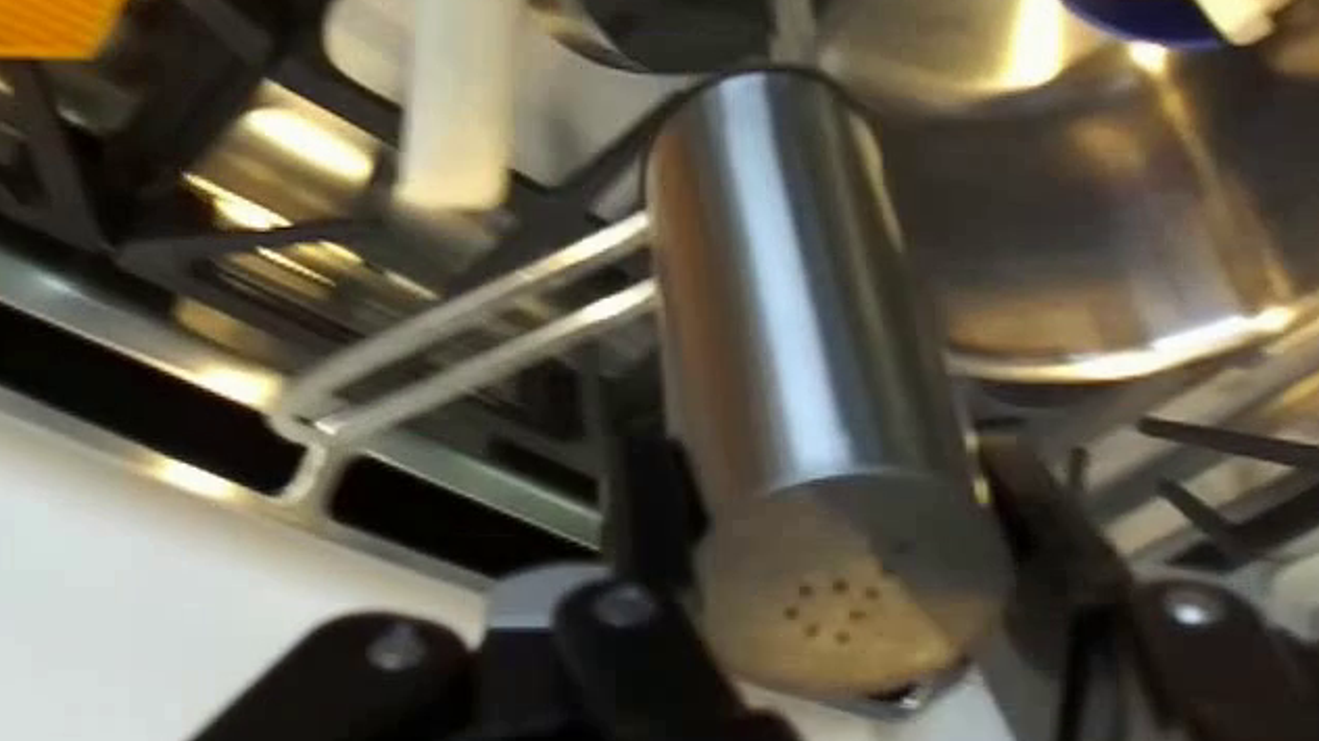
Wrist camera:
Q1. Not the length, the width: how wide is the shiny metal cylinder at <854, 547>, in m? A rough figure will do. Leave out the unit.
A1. 0.03

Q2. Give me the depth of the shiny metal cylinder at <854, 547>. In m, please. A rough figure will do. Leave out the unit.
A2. 0.15

